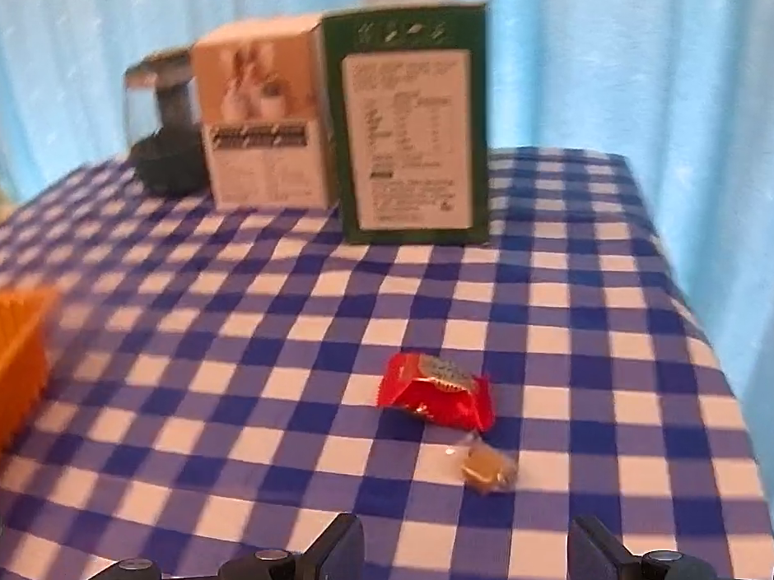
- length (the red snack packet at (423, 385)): 66mm
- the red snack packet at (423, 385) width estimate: 36mm
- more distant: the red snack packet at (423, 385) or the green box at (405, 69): the green box
